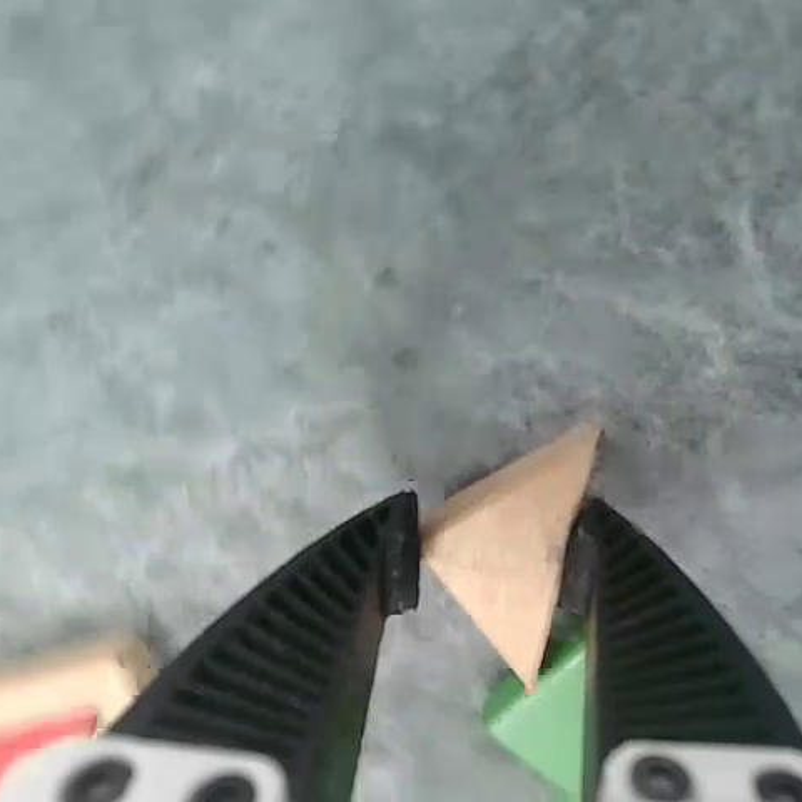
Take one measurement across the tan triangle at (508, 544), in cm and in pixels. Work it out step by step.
Actual span ≈ 2.3 cm
Opposite edges: (423, 522), (562, 558)
Span in pixels = sqrt((562 - 423)^2 + (558 - 522)^2) = 144 px
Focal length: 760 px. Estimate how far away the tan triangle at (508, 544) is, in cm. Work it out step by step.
Depth = focal length * actual span / span in pixels = 760 * 2.3 / 144 = 12.1 cm
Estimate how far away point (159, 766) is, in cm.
7.3
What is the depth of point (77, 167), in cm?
12.4
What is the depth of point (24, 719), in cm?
14.1
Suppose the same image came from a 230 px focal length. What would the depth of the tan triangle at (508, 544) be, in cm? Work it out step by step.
Depth = focal length * actual span / span in pixels = 230 * 2.3 / 144 = 3.7 cm
